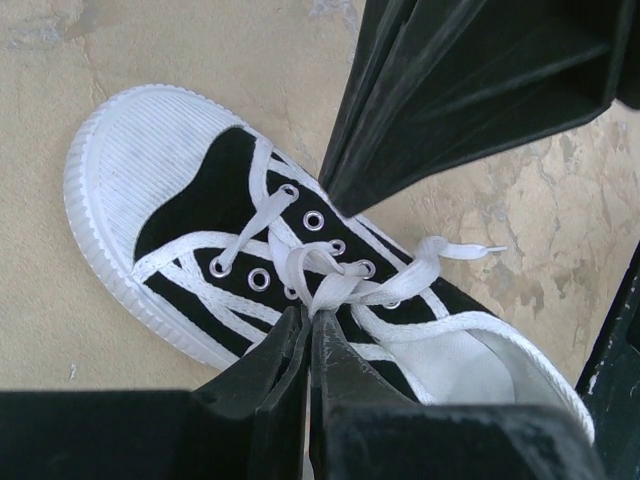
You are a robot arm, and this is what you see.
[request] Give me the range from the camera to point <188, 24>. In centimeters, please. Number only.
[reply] 22.9
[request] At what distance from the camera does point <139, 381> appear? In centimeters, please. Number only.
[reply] 18.9
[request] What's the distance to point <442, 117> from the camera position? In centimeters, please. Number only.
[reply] 11.2
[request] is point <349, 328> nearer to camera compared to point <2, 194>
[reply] Yes.
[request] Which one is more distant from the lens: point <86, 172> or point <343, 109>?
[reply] point <86, 172>
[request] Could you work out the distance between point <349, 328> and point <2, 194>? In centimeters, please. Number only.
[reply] 15.6
